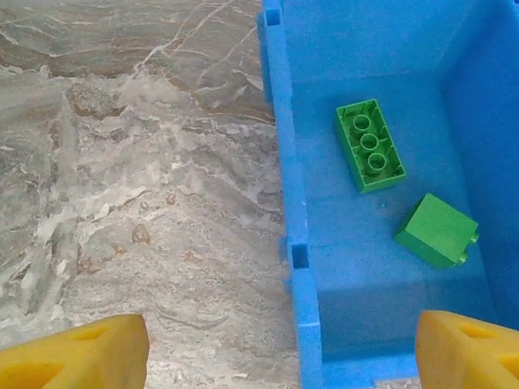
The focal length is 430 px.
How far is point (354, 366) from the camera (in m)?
0.232
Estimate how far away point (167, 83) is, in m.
0.357
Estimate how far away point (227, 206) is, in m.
0.320
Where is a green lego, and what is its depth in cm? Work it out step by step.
Pixel: (366, 138)
Edges: (351, 105), (384, 187)
Size in the image = √((384 - 351)² + (187 - 105)²) = 88 px
True size ≈ 6.7 cm
Depth = focal length × true size / size in the image = 430 × 6.7 / 88 = 32.7 cm
